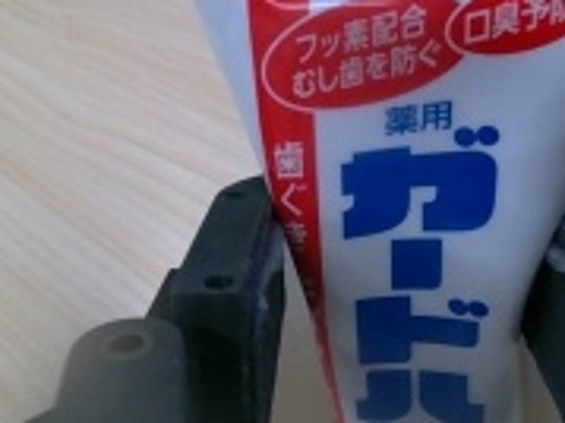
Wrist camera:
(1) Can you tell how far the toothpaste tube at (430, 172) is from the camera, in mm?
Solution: 75
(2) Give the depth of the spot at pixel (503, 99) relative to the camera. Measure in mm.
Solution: 69
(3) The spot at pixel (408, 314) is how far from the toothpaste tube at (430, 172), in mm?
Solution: 20
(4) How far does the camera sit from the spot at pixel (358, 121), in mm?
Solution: 73
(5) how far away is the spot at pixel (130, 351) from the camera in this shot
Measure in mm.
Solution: 69
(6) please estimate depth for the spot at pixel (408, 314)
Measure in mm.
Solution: 85
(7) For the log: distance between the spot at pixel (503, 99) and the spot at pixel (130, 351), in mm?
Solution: 45
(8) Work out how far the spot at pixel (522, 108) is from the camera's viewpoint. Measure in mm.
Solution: 69
